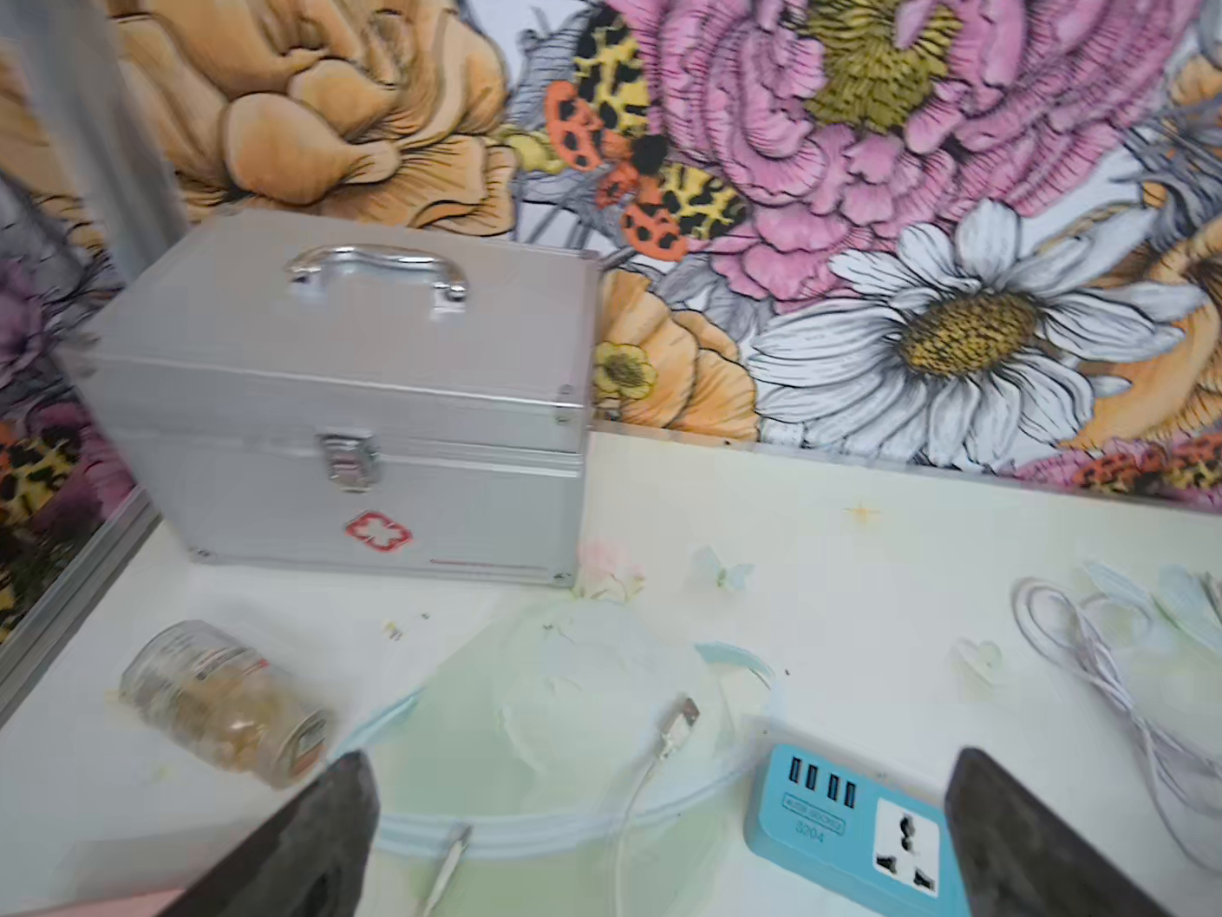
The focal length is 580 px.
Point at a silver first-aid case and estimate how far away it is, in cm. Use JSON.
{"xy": [331, 381], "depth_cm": 28.3}
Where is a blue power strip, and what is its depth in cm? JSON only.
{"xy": [839, 829], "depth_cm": 31.9}
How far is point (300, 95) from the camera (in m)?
0.37
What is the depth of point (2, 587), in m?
0.35
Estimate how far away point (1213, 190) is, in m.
0.40
